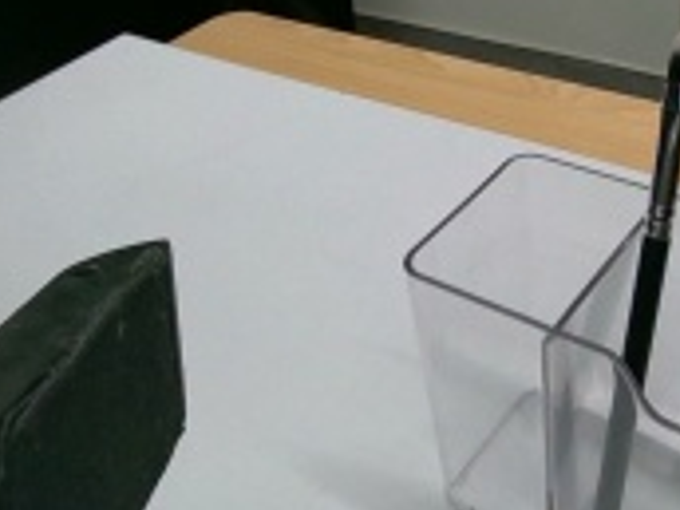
How far from the camera would you say point column 341, row 227 is? Tell me briefly.
It's about 40.6 centimeters away.

Estimate how far from the lens point column 492, row 168 is. Tell me briefly.
About 42.2 centimeters from the camera.

Please verify whether the lens is less than 10 centimeters from point column 670, row 156. Reply YES or NO.
NO.

Point column 670, row 156 to point column 658, row 29, how far? Tell me briefly.
Straight line: 136.5 centimeters.

